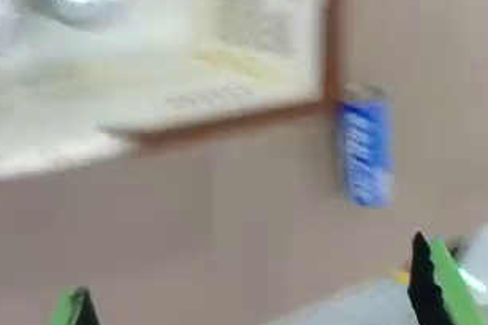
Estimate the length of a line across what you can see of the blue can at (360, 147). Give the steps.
Physical size: about 5.8 cm
Opposite edges: (339, 147), (390, 147)
Apparent size = 390 - 339 = 51 px
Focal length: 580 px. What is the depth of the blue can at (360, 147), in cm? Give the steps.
Depth = focal length * physical size / apparent size = 580 * 5.8 / 51 = 66.0 cm
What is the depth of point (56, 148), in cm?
30.9
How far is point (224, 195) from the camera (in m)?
0.60
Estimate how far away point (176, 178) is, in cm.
57.4
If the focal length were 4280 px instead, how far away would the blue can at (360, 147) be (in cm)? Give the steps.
Depth = focal length * physical size / apparent size = 4280 * 5.8 / 51 = 486.7 cm
